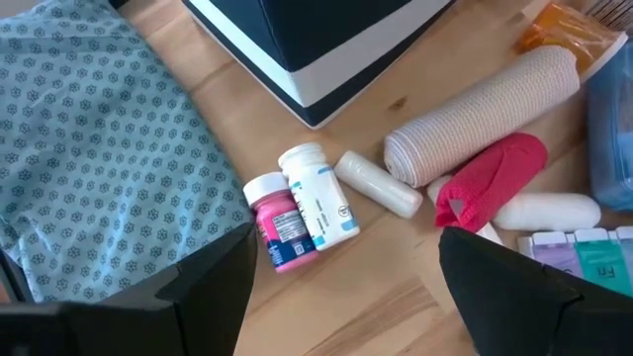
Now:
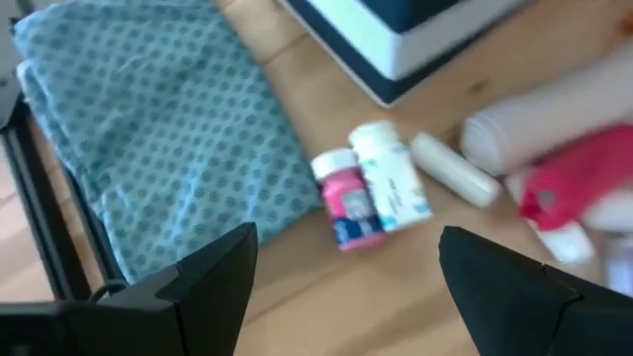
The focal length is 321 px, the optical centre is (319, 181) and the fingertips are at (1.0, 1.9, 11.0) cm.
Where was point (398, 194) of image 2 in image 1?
[325, 214]
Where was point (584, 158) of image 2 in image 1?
[489, 166]
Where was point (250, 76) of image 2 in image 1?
[177, 105]
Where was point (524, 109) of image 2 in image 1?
[434, 124]
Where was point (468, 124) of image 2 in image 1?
[387, 141]
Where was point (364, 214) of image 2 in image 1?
[296, 235]
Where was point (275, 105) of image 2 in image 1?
[204, 132]
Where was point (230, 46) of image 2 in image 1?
[155, 76]
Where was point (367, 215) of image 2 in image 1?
[299, 237]
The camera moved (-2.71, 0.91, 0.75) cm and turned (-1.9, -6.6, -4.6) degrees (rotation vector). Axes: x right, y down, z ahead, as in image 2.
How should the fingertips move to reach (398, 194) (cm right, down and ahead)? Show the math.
In image 1: (325, 214)
Lens distortion: small
With the camera's turn undone = (325, 214) rotated by (1.9, 6.6, 4.6) degrees = (360, 205)
Disparity in x = 360 − 398 = -38 px
Pixels from centre = 360 − 319 = 41 px
Depth = (focal length × move right − pixels from centre × move ahead) ÷ disparity = (321 × (-2.71) − 41 × 0.75) ÷ (-38) = (-869.91 − 30.75) ÷ (-38) = -900.66 ÷ (-38) = 23.7 cm
Right of the camera = (x − centre x) × depth ÷ focal length = (398 − 319) × 23.7 ÷ 321 = 5.8 cm
Down from the camera = (y − centre y) × depth ÷ focal length = (194 − 181) × 23.7 ÷ 321 = 1.0 cm
From the fingertips = (right, down, depth) − fingertips = (5.8, 1.0, 23.7) − (1.0, 1.9, 11.0) = (4.8, -0.9, 12.7) cm
Between the fingers? no
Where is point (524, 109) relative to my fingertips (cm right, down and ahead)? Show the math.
In image 1: (434, 124)
Lens distortion: small
With the camera's turn undone = (434, 124) rotated by (1.9, 6.6, 4.6) degrees = (484, 121)
Disparity in x = 484 − 524 = -40 px
Pixels from centre = 484 − 319 = 165 px
Depth = (focal length × move right − pixels from centre × move ahead) ÷ disparity = (321 × (-2.71) − 165 × 0.75) ÷ (-40) = (-869.91 − 123.75) ÷ (-40) = -993.66 ÷ (-40) = 24.8 cm
Right of the camera ≈ 16.0 cm
Down from the camera ≈ -5.6 cm
From the fingertips = (right, down, depth) − fingertips = (16.0, -5.6, 24.8) − (1.0, 1.9, 11.0) = (15.0, -7.5, 13.8) cm
Between the fingers? no
